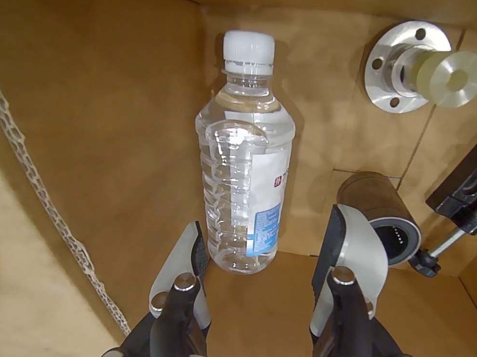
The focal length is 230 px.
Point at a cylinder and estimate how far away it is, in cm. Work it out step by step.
Location: (369, 192)
Edges: (351, 176), (414, 253)
Apparent size = √((414 − 351)² + (253 − 176)²) = 99 px
True size ≈ 7.9 cm
Distance = focal length × true size ÷ apparent size = 230 × 7.9 ÷ 99 = 18.4 cm
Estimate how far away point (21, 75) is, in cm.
6.2
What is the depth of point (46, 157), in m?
0.074
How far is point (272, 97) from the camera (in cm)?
15.9
